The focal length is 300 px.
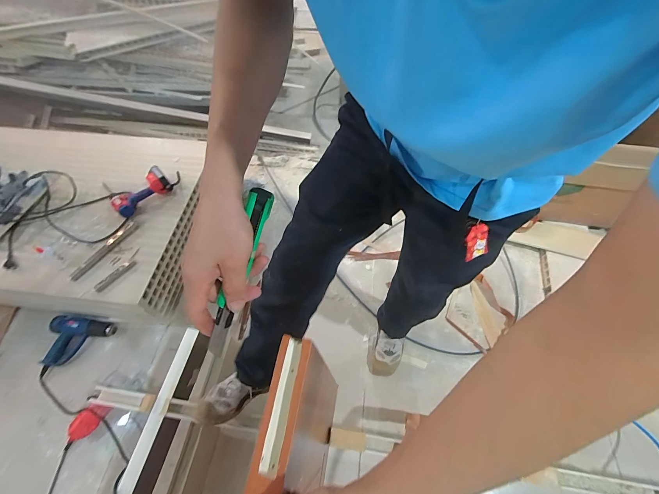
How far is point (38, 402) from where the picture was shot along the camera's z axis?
3.839 feet

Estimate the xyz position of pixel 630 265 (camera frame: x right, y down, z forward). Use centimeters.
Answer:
(16.0, 1.0, 15.9)

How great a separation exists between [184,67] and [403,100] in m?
1.827

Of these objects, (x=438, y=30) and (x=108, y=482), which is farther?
(x=108, y=482)

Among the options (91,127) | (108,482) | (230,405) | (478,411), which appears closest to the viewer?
(478,411)

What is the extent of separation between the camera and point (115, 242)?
1.171 metres

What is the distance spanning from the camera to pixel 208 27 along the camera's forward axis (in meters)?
1.733

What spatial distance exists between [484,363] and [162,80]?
2.046 metres

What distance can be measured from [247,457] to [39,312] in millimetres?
1135

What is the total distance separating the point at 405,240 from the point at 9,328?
163.8 centimetres

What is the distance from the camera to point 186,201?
1.285 m

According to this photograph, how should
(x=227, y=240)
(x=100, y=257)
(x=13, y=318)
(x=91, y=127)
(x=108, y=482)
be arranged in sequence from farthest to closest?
(x=91, y=127) → (x=13, y=318) → (x=100, y=257) → (x=108, y=482) → (x=227, y=240)

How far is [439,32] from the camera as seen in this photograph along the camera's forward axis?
21.9 centimetres

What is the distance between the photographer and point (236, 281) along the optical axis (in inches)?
12.15

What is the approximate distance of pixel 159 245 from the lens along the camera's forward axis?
116.8 centimetres

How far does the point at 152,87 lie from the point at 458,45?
6.749ft

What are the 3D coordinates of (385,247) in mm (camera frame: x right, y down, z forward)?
(259, 3, 1385)

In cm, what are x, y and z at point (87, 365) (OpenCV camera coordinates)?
(-93.1, 45.6, 115.3)

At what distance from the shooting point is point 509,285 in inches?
50.34

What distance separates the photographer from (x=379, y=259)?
54.02 inches

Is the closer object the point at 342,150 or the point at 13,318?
the point at 342,150

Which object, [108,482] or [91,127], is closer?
[108,482]

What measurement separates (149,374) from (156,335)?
150mm
